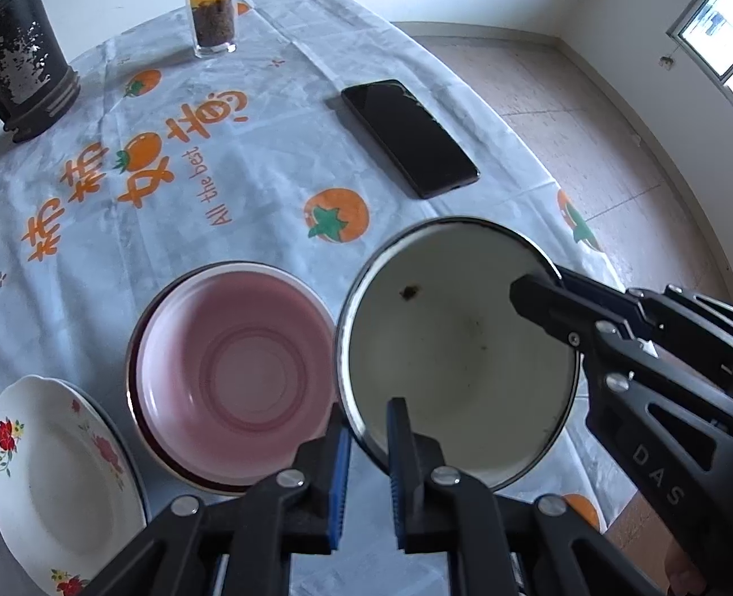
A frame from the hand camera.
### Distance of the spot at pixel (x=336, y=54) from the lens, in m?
0.364

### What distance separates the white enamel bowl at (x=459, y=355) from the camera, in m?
0.157

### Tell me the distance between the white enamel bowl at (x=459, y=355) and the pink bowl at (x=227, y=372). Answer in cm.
14.6

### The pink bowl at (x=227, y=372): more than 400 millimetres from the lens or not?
No.

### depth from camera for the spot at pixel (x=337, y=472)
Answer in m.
0.081

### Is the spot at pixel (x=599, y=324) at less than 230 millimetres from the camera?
Yes.

